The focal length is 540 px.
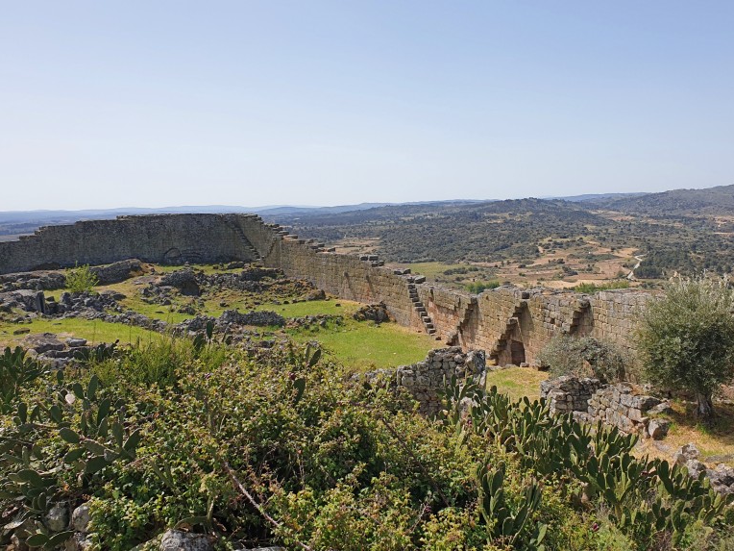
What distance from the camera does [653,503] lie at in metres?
5.32

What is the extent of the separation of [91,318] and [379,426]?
1382cm

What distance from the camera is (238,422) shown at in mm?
5617

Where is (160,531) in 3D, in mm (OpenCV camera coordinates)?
(-1779, 2209, 4679)

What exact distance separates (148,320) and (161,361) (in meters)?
9.32

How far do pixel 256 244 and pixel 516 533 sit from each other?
26.8 meters

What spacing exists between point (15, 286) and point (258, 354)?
17.3m

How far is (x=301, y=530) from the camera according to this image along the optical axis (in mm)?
4523

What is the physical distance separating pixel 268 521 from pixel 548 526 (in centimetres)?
260

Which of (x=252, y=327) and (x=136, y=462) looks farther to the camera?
(x=252, y=327)

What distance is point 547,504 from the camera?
5373 millimetres

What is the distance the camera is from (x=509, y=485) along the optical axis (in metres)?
5.68

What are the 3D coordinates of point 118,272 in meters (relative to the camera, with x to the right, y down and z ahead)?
(-11.51, -0.13, 25.17)

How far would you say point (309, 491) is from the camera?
4725 mm

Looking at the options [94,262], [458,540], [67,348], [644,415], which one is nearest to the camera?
[458,540]

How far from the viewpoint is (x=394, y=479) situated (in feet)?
17.8

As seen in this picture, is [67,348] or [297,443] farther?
[67,348]

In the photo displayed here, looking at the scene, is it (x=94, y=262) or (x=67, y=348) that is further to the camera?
(x=94, y=262)

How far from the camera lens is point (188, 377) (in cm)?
652

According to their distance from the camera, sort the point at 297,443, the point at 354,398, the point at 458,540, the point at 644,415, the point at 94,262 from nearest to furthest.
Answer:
the point at 458,540
the point at 297,443
the point at 354,398
the point at 644,415
the point at 94,262

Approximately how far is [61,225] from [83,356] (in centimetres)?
2319

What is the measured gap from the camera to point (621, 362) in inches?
472

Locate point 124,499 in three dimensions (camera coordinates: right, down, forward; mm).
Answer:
(-2061, 1904, 4612)
